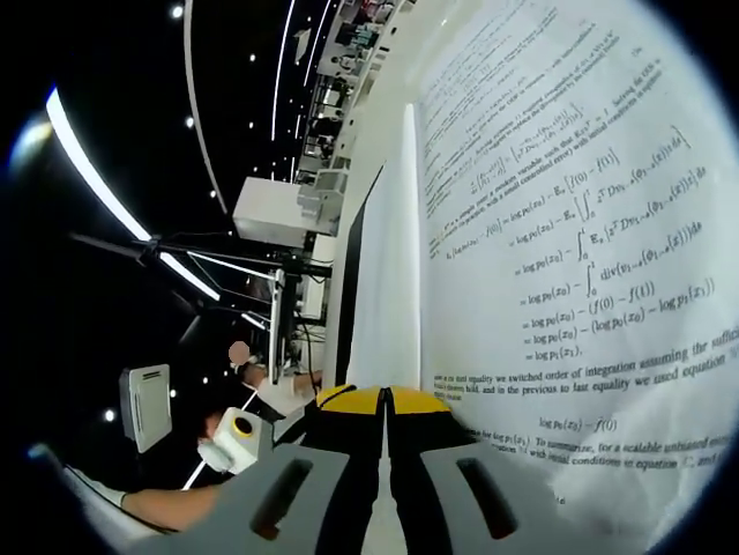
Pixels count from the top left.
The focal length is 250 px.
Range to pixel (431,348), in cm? 11cm.
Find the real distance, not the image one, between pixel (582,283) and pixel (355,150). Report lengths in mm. 792mm.
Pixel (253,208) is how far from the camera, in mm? 3991mm.
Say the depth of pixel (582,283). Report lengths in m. 0.04m.
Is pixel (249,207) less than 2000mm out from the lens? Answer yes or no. No.
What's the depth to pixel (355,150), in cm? 70cm.
